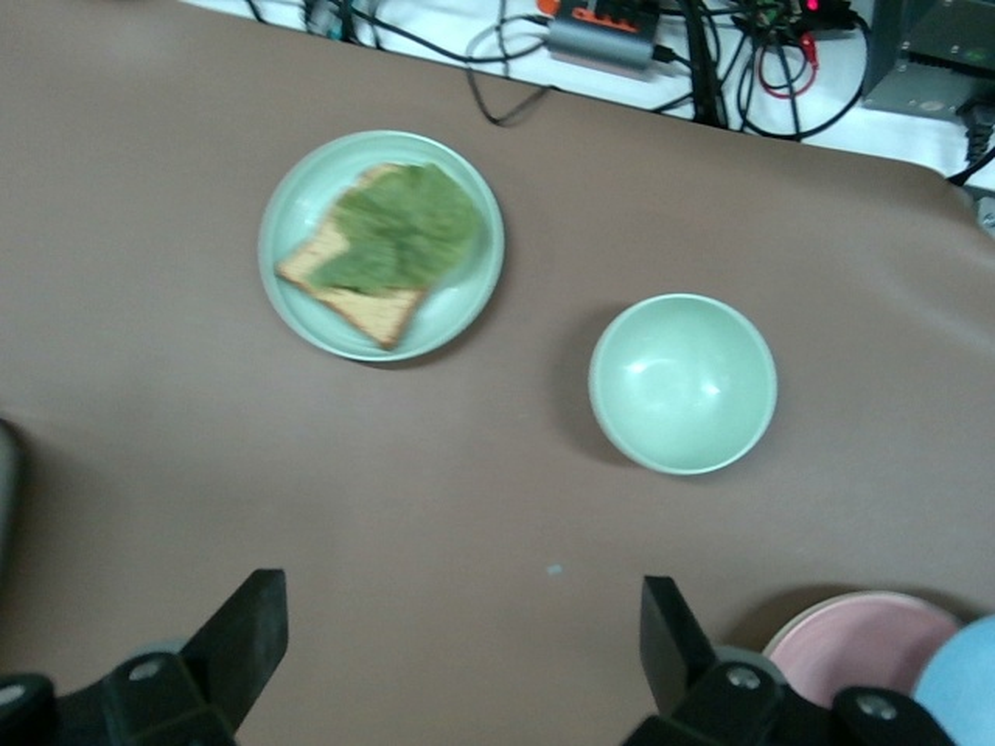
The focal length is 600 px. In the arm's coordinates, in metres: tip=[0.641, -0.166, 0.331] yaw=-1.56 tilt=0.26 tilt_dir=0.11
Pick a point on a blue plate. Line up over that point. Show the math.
Blue plate: at (316, 182)
Where the gripper would land: (502, 524)
Error right in the picture ≈ -0.152 m
Error up in the picture ≈ 0.286 m
Picture right, in the arm's axes = (cos(yaw), sin(yaw)) = (cos(-1.56), sin(-1.56)) = (0.011, -1.000)
Picture up, in the arm's axes = (-sin(yaw), cos(yaw)) = (1.000, 0.011)
Move = error right · picture right + error up · picture up = -0.152 · (0.011, -1.000) + 0.286 · (1.000, 0.011) = (0.284, 0.155) m
Target = tip + move = (0.641, -0.166) + (0.284, 0.155) = (0.925, -0.011) m
Length of the move = √(0.284² + 0.155²) = 0.324 m
Lined up before the move (within 0.02 m)? 0.324 ≥ 0.02, so no
